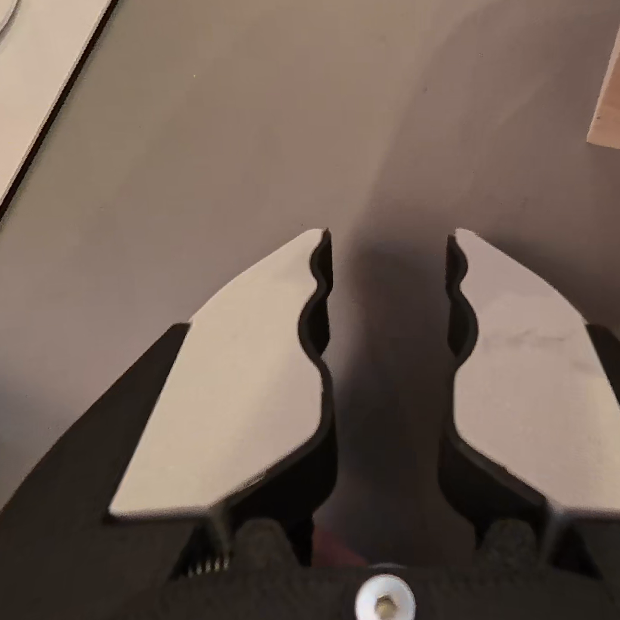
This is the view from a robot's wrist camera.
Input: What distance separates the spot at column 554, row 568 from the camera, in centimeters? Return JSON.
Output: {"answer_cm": 6.4}
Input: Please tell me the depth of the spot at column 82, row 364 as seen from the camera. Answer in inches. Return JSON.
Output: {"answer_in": 7.4}
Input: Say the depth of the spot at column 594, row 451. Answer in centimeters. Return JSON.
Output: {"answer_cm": 6.5}
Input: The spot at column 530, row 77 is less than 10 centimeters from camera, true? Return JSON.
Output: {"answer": false}
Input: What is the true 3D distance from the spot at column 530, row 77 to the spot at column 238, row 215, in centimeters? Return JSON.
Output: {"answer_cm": 11.1}
